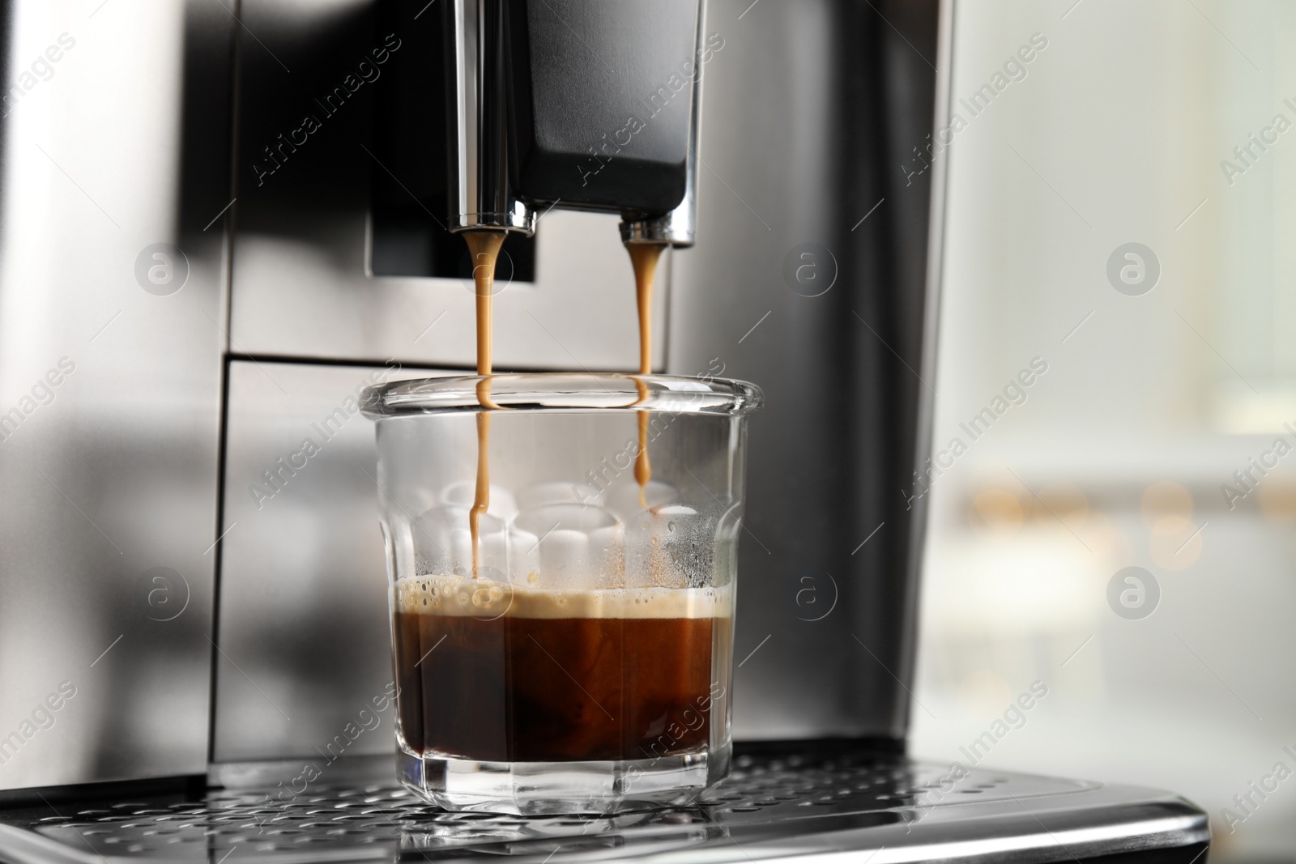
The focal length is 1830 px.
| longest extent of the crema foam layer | 6.6 cm |
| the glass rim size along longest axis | 7.8 cm |
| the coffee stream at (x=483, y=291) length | 7.2 cm |
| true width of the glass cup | 8.6 cm |
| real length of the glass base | 6.3 cm |
